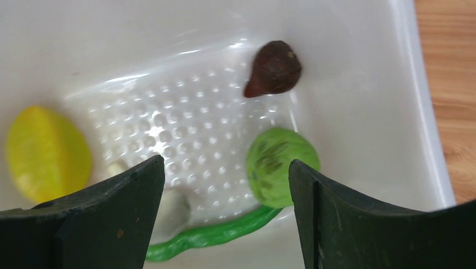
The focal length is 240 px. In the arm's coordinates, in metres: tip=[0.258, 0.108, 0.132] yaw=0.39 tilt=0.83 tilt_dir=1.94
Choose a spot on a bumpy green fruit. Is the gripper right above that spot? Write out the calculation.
Bumpy green fruit: at (280, 147)
Going straight down, the gripper lands at: (230, 143)
Error right in the image: about 0.044 m
Error up in the image: about 0.004 m
Image right, in the arm's axes = (cos(yaw), sin(yaw)) = (cos(0.39), sin(0.39)) = (0.925, 0.380)
Image up, in the arm's axes = (-sin(yaw), cos(yaw)) = (-0.380, 0.925)
Move = error right * image right + error up * image up = 0.044 * (0.925, 0.380) + 0.004 * (-0.380, 0.925) = (0.039, 0.020) m
Goal = tip + move = (0.258, 0.108) + (0.039, 0.020) = (0.297, 0.128) m
Distance to move = sqrt(0.039^2 + 0.020^2) = 0.044 m
Lined up (within 0.02 m)? 0.044 >= 0.02, so no
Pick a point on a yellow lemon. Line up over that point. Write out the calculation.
Yellow lemon: at (48, 152)
Going straight down, the gripper lands at: (230, 143)
Error right in the image: about -0.165 m
Error up in the image: about -0.001 m
Image right, in the arm's axes = (cos(yaw), sin(yaw)) = (cos(0.39), sin(0.39)) = (0.925, 0.380)
Image up, in the arm's axes = (-sin(yaw), cos(yaw)) = (-0.380, 0.925)
Move = error right * image right + error up * image up = -0.165 * (0.925, 0.380) + (-0.001) * (-0.380, 0.925) = (-0.152, -0.064) m
Goal = tip + move = (0.258, 0.108) + (-0.152, -0.064) = (0.106, 0.044) m
Distance to move = sqrt((-0.152)^2 + (-0.064)^2) = 0.165 m
Lined up to begin with (within 0.02 m)? 0.165 >= 0.02, so no
